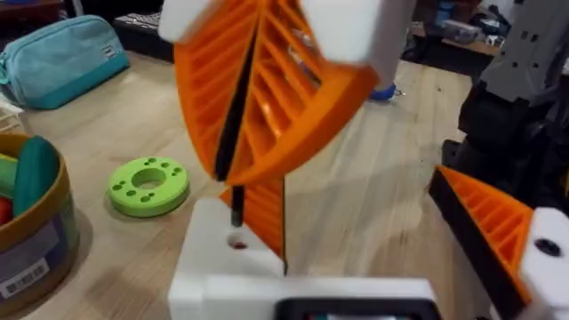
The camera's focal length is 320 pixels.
Between the holder at column 223, row 268 and the thin dark screw at column 237, row 209, the object deeper in the scene is the thin dark screw.
Pixel column 455, row 60 is farther from the camera than pixel column 322, row 100 by 142 cm.
The distance from the camera to pixel column 71, row 261 comes out to 29 cm.
A straight line from the holder at column 223, row 268 to pixel column 455, row 60 would be 173 cm long.
From the thin dark screw at column 237, row 209 to pixel column 316, row 81 it is 7 cm.
